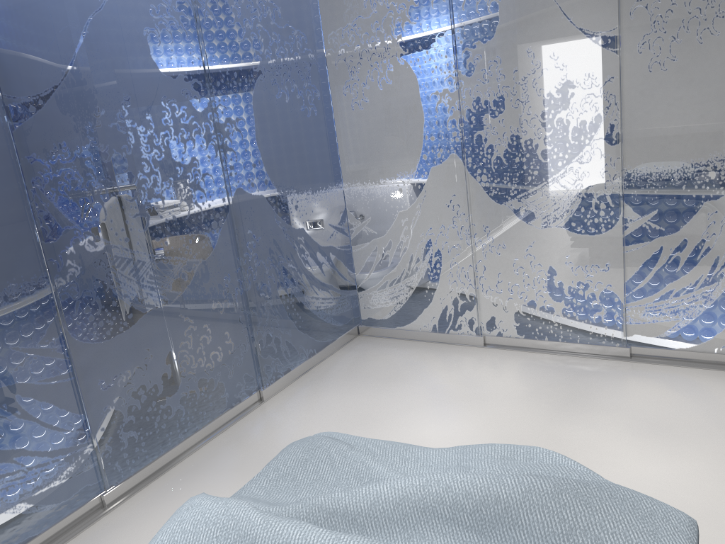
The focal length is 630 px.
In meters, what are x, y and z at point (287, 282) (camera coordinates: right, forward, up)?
(-0.45, 3.75, -0.06)

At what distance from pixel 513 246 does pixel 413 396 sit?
1.06m

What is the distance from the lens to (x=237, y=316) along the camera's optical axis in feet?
11.3

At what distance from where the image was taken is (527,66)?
11.0 feet

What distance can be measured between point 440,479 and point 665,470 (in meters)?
1.35

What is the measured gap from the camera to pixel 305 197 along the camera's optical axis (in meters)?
3.88

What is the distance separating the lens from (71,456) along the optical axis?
2.64 meters

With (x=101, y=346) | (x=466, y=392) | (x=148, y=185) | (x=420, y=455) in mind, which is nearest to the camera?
(x=420, y=455)

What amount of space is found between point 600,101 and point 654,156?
1.28ft

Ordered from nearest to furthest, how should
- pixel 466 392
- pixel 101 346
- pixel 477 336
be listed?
pixel 101 346 < pixel 466 392 < pixel 477 336

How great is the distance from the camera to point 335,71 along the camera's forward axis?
155 inches

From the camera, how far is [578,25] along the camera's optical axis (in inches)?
125

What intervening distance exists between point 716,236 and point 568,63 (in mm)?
1152

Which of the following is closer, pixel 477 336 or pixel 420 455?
pixel 420 455

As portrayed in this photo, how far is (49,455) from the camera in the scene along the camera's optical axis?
2554 millimetres

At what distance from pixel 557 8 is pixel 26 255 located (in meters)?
2.74

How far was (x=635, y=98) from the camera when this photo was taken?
316 cm

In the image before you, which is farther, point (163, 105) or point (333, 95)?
point (333, 95)

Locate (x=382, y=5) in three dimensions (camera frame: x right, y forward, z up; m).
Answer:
(0.12, 3.66, 1.55)

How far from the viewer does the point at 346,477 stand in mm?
1903

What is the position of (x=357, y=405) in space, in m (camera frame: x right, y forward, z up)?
(-0.03, 3.42, -0.73)

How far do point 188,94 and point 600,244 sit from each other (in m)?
2.30

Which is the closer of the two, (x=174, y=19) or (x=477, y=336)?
(x=174, y=19)
